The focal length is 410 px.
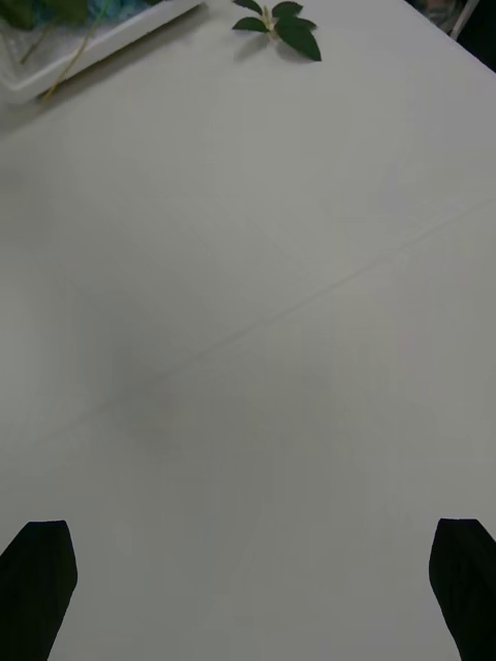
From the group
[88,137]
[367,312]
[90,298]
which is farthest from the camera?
[88,137]

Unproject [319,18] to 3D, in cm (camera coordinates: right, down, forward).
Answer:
(10.5, -43.0, 54.9)

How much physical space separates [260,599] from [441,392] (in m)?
0.226

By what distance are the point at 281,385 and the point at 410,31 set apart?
476mm

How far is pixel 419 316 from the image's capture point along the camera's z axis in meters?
0.373

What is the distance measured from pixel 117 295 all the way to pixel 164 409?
5.78 inches

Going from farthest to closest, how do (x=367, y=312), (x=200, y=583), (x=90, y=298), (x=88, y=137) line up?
(x=88, y=137), (x=90, y=298), (x=367, y=312), (x=200, y=583)

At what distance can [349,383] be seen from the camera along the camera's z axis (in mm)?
365

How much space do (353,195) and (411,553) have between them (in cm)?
34.1

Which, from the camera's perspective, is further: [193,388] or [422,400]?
[193,388]

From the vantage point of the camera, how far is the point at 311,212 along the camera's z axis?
1.443 ft

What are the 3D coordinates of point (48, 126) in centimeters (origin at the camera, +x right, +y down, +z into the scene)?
(-28.9, -30.5, 59.6)

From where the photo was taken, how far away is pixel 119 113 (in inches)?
22.44

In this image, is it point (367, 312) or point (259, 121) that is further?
point (259, 121)

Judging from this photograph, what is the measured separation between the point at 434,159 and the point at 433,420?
27.7 centimetres

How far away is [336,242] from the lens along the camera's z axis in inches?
16.52

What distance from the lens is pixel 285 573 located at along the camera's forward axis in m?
0.323

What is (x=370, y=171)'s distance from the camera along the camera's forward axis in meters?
0.441

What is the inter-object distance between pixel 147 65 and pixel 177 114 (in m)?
0.124

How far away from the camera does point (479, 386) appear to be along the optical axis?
1.116 feet

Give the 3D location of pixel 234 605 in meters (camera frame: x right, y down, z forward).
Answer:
(-0.007, 0.221, 0.324)

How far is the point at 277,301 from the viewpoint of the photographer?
0.411m

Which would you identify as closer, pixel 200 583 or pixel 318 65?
pixel 200 583
